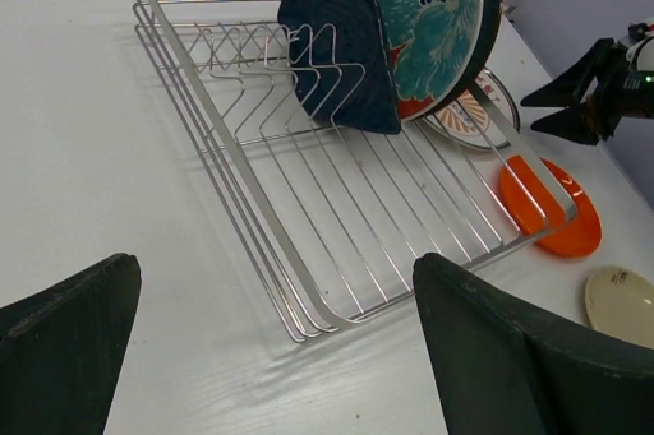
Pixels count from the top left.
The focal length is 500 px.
By how much, and which way, is the dish rack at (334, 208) off to the side of the gripper?
[a] 4.5 centimetres left [b] 4.5 centimetres right
Answer: [b]
Quick check: fingertips to the dish rack, along the approach axis, how far?
[a] 41.3 centimetres [b] 127.0 centimetres [c] 72.4 centimetres [d] 23.5 centimetres
Answer: [d]
